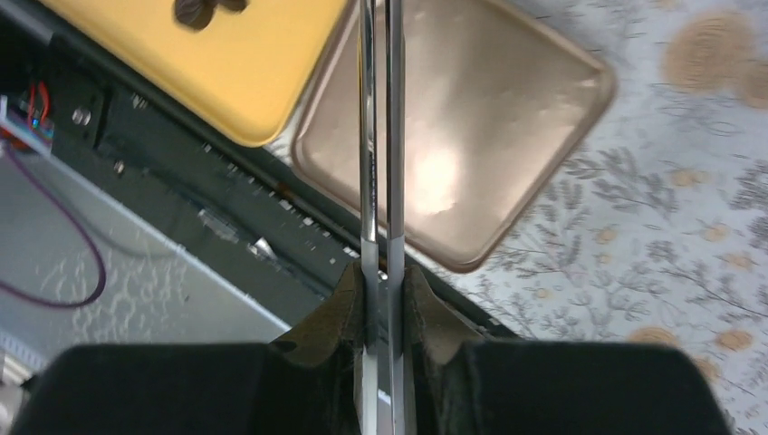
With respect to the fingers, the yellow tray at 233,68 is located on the left.
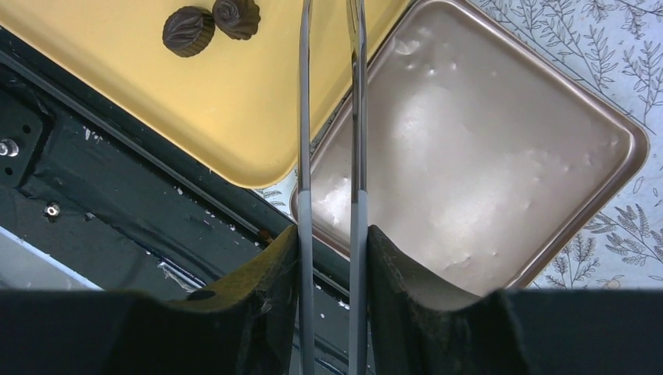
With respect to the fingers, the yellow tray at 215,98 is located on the left.
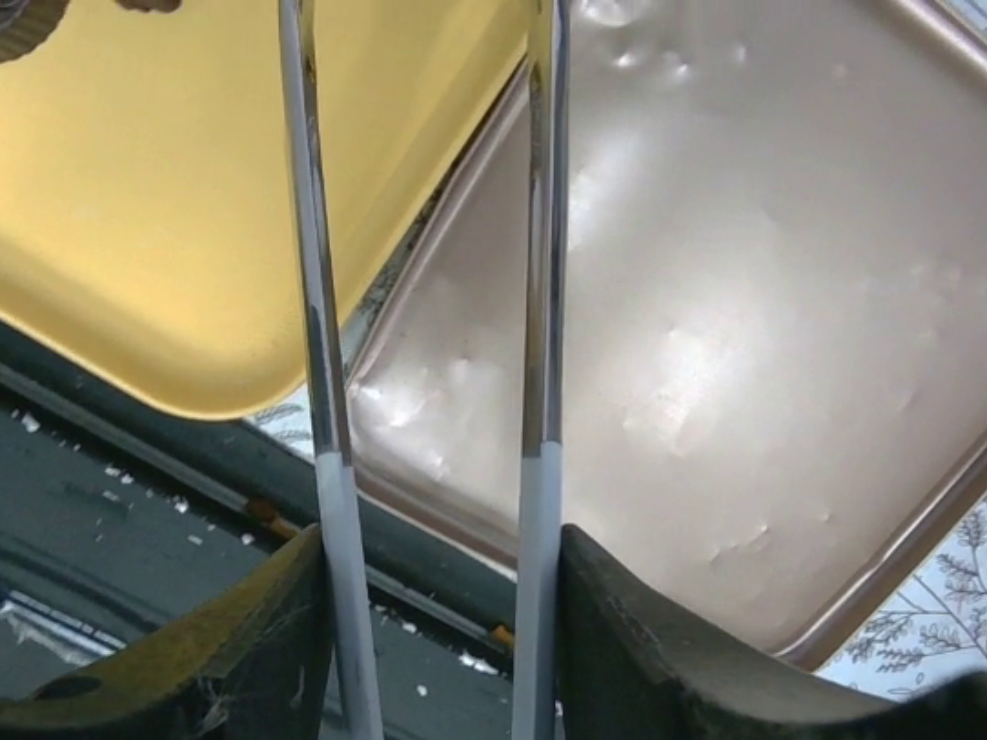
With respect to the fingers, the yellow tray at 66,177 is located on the left.
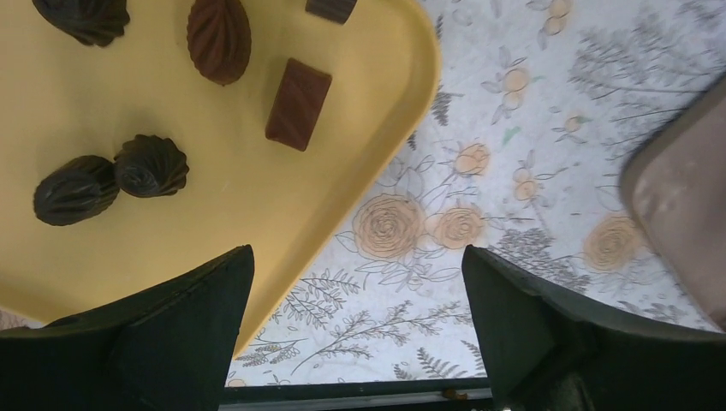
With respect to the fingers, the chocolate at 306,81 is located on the left.
